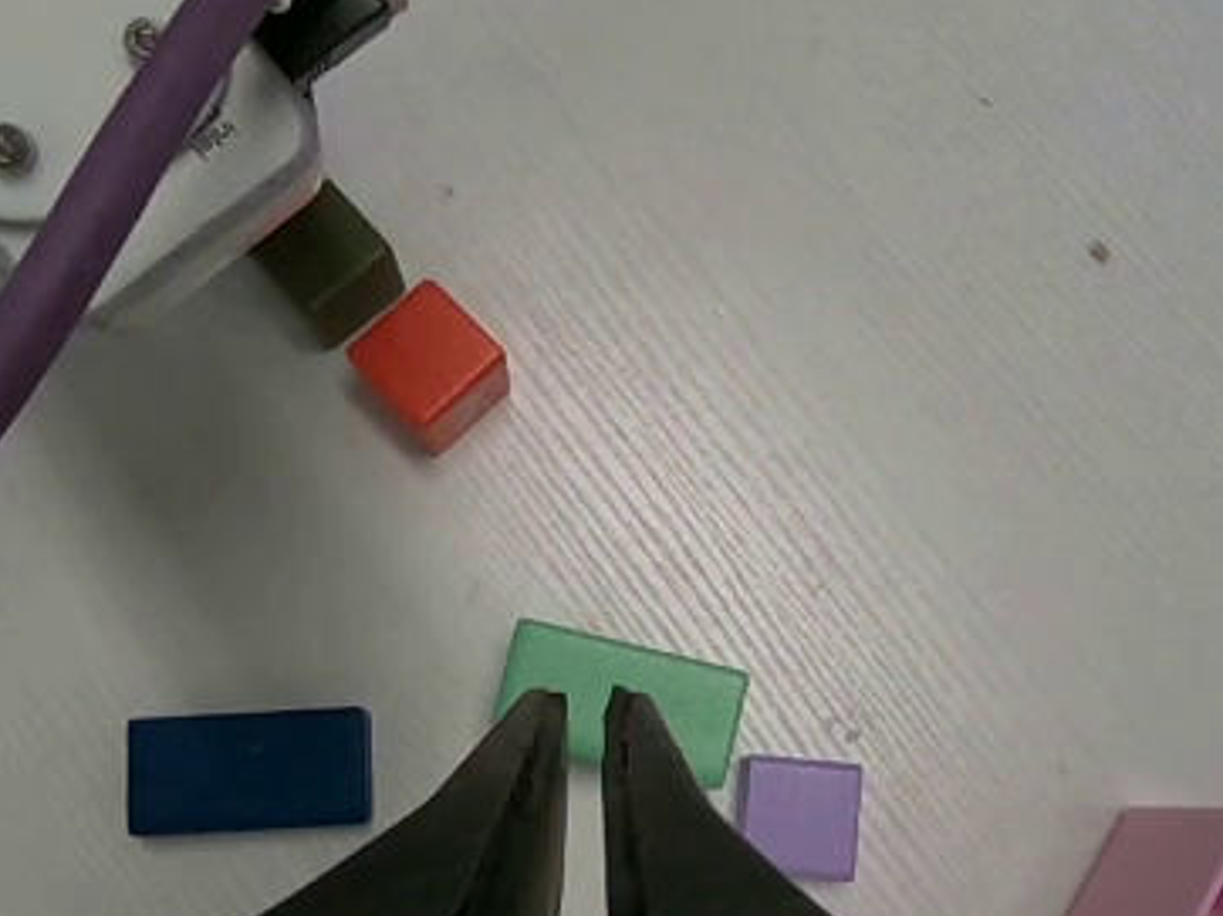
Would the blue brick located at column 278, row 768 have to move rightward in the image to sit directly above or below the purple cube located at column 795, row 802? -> yes
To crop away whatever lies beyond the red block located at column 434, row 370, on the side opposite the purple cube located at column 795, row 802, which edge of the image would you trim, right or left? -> left
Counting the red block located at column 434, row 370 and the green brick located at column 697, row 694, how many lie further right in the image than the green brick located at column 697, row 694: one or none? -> none
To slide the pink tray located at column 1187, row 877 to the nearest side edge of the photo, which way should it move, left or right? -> right
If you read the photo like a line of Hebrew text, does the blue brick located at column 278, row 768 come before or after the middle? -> after
